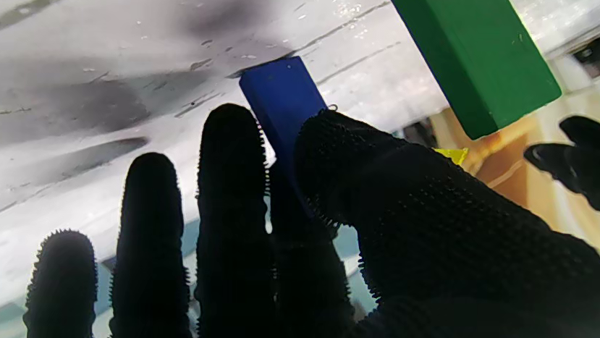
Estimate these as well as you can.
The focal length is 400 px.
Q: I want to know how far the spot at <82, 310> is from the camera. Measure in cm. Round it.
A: 12
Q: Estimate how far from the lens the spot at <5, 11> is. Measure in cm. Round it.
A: 5
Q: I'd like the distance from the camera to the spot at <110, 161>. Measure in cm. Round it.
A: 12
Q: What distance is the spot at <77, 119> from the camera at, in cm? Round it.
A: 9
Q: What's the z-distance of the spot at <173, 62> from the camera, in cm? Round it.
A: 9
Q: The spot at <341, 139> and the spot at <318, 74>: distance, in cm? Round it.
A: 7
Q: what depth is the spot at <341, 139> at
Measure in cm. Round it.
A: 9
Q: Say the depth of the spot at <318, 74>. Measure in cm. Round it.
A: 15
